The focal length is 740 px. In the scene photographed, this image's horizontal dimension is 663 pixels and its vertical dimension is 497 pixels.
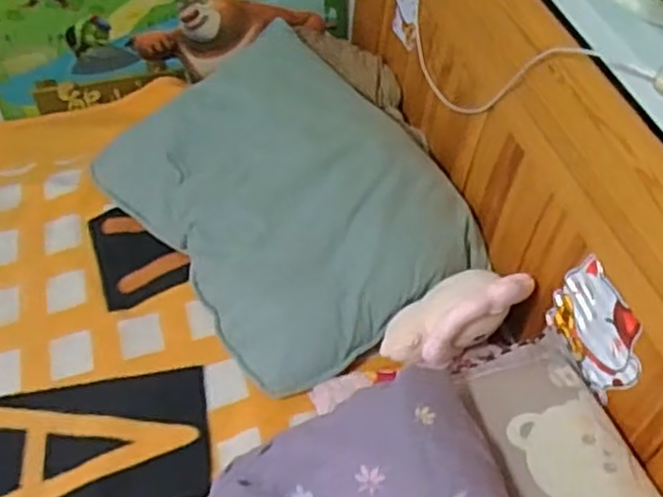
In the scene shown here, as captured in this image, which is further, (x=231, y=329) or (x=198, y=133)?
(x=198, y=133)

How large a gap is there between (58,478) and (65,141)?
0.583 metres

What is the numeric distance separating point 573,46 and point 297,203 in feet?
1.340

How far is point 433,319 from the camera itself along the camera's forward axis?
86.7cm

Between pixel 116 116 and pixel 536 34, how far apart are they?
75.3cm

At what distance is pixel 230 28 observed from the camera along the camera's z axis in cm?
132.5

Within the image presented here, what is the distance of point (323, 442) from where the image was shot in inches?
29.91

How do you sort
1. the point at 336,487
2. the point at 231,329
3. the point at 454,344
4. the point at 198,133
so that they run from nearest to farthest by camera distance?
the point at 336,487 → the point at 454,344 → the point at 231,329 → the point at 198,133

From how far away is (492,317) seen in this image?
33.25 inches

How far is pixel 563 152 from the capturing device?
80.0cm

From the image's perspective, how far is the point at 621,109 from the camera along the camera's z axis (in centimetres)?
70.6

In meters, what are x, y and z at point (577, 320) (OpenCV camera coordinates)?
(0.278, 0.081, 0.825)

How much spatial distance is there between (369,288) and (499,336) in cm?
19.1

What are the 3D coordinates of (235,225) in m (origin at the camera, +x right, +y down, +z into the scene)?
(-0.131, -0.031, 1.018)

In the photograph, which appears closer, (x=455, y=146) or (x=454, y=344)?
(x=454, y=344)

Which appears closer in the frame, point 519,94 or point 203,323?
point 519,94

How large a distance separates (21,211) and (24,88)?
0.267 meters

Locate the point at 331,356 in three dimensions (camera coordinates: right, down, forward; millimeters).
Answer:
(0, 137, 926)

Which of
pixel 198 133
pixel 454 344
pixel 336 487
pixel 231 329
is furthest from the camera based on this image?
pixel 198 133

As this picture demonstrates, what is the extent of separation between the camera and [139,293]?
108.0cm

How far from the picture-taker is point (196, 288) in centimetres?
100.6

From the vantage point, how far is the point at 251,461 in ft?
2.620

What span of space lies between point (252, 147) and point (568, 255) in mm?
481
